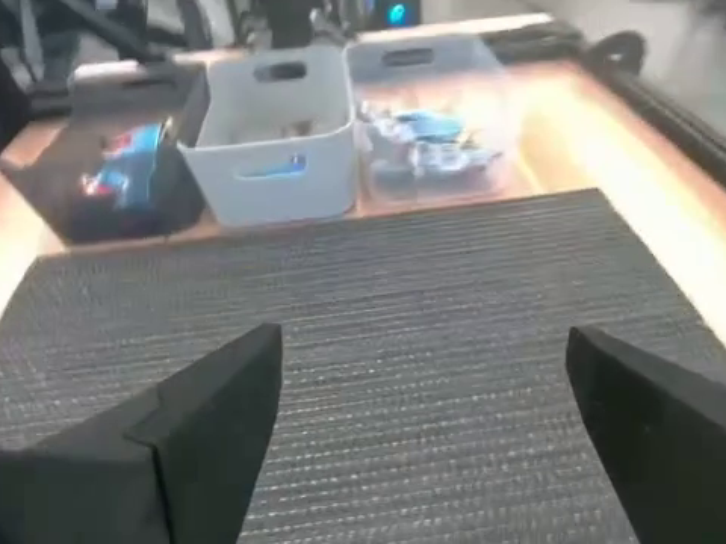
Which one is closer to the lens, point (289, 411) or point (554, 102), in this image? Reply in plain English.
When point (289, 411) and point (554, 102) are compared by distance to the camera, the closer is point (289, 411).
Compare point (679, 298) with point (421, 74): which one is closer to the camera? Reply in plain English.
Point (679, 298) and point (421, 74) differ in depth, and the closer of them is point (679, 298).
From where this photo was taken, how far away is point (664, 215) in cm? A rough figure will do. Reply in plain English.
Seen from the camera, point (664, 215) lies at a depth of 38 cm.
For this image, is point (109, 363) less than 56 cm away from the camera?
yes
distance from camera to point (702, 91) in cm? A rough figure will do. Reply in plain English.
Measured from the camera, point (702, 91) is 232 cm away.
